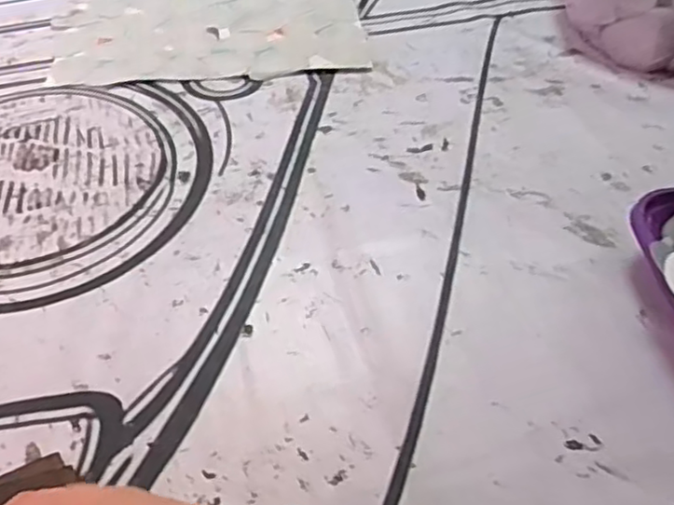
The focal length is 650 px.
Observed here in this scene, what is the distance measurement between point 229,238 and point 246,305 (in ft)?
0.25

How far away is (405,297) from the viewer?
1.697 feet

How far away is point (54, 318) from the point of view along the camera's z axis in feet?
1.58

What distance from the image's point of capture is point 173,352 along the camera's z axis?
466mm

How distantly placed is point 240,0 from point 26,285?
50.6 centimetres

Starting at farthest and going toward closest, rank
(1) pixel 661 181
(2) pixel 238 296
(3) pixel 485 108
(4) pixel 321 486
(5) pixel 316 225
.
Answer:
1. (3) pixel 485 108
2. (1) pixel 661 181
3. (5) pixel 316 225
4. (2) pixel 238 296
5. (4) pixel 321 486

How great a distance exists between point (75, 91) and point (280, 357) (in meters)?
0.43

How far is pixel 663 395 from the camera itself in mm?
476

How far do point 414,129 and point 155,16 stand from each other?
0.39m

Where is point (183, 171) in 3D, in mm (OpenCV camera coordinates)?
(-150, -78, 610)

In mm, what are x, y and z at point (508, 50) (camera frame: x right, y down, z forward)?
(187, -228, 776)

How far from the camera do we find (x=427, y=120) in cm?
67.4

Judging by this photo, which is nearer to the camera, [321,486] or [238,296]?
[321,486]

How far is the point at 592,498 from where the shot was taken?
1.375 ft

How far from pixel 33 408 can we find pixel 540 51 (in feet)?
2.12

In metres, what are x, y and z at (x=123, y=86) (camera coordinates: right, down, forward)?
(-0.244, -0.191, 0.708)

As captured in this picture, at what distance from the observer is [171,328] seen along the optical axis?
18.98 inches

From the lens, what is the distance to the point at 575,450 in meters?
0.44

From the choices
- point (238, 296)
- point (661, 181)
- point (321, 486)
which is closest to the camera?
point (321, 486)

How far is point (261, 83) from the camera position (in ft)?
2.36

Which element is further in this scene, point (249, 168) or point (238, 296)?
point (249, 168)

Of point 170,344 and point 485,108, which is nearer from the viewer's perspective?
point 170,344

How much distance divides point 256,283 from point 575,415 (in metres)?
0.24
